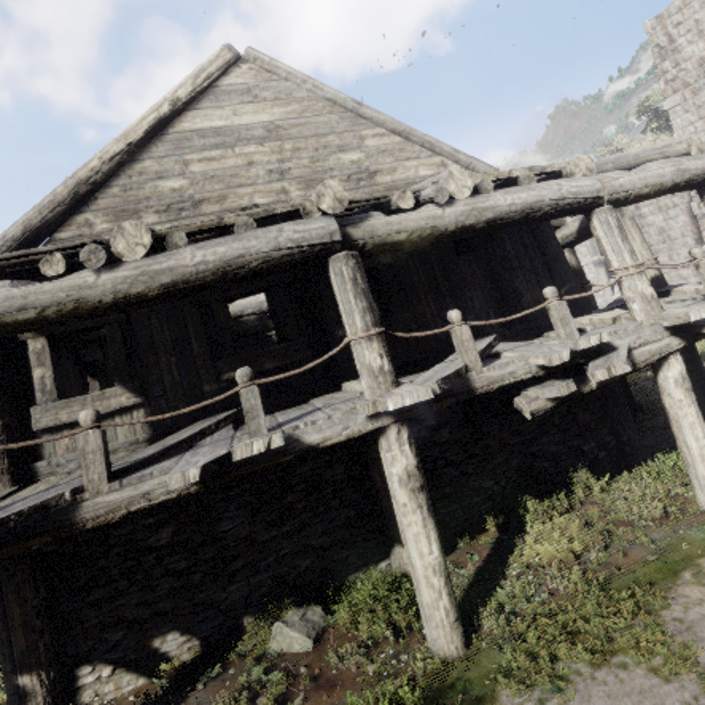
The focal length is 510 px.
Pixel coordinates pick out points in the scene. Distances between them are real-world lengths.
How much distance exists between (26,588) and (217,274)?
4571mm

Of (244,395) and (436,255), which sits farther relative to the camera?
(436,255)

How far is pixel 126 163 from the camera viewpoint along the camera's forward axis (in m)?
8.28

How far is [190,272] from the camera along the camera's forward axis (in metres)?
5.84

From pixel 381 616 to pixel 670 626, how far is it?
3260 mm

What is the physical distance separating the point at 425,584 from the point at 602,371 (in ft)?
10.7

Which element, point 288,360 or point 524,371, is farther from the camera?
point 288,360

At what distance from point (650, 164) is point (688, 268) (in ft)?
46.9

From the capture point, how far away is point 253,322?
19572 millimetres

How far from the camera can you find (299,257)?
19.8 feet

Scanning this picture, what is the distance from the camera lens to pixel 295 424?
19.0 ft

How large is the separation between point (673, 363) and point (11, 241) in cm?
966

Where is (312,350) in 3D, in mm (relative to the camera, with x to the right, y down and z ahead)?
(-577, -57, 8015)

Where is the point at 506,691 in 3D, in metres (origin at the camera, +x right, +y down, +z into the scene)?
(1.42, 3.05, 4.76)

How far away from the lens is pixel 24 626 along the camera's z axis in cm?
694

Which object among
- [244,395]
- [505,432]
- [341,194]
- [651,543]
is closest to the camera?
[244,395]

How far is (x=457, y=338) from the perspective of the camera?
6417mm

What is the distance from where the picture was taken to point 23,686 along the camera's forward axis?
6.87 meters

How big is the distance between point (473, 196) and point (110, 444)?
19.8 feet

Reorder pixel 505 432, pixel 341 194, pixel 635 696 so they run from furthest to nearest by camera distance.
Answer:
pixel 505 432 > pixel 341 194 > pixel 635 696

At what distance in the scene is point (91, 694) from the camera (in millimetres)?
7235

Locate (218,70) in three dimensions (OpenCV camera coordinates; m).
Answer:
(-2.21, -4.74, 8.48)

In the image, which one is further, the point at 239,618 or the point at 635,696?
the point at 239,618
